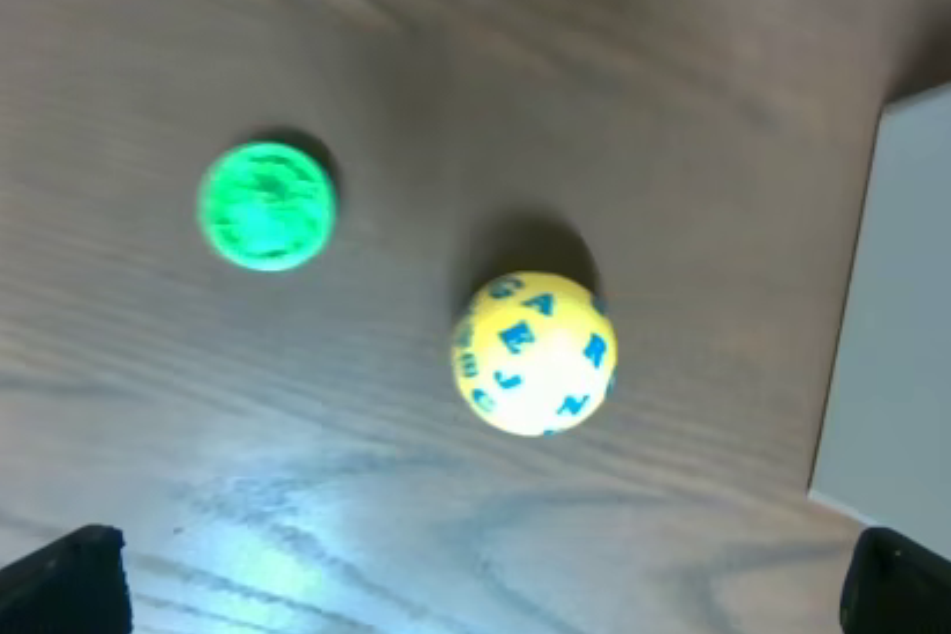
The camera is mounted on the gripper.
Input: To push the green round toy at [267, 195] closer to the ball at [533, 355], which way in the camera image should the gripper shove it, right or left?
Output: Right
Input: Taking image rows numbered from the bottom, is the row of the green round toy at [267, 195] minus the row of the ball at [533, 355] negative or positive?
Output: Positive
Input: Putting the ball at [533, 355] into the spot the green round toy at [267, 195] currently occupies means moving it which way in the image, right or left?
Output: Left
